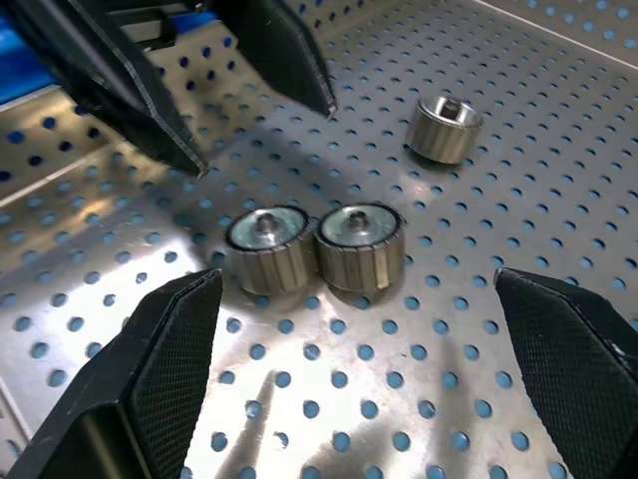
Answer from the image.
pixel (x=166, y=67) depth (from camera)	20.8 centimetres
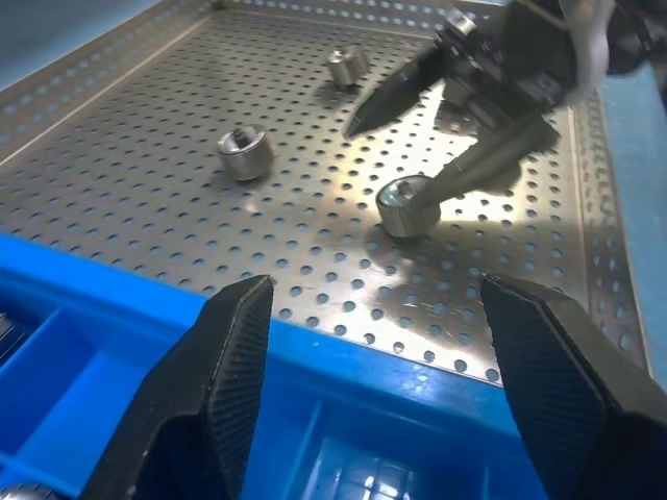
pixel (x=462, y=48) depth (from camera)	21.2 centimetres
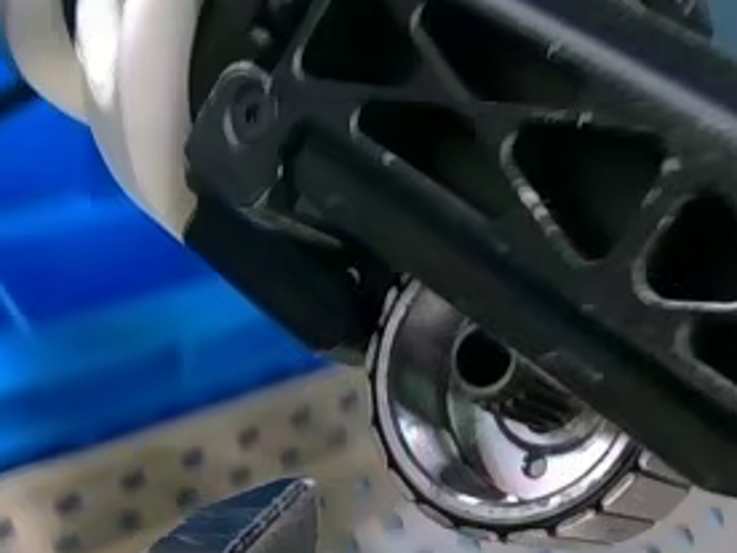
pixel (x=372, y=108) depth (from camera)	9.5 centimetres
